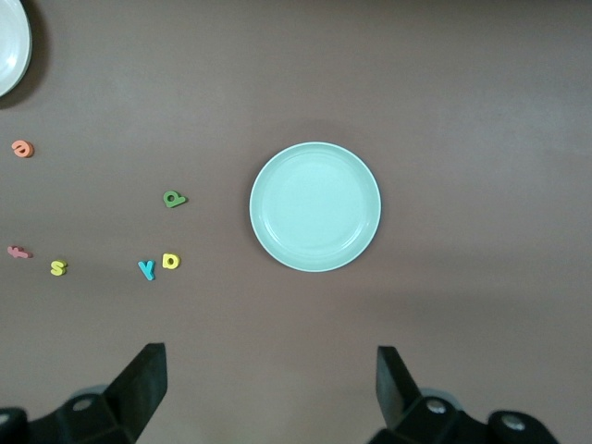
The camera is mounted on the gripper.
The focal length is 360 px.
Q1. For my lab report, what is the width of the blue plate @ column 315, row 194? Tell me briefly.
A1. Maybe 19.7 cm.

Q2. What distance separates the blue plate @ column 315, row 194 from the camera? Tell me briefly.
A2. It's roughly 55.5 cm from the lens.

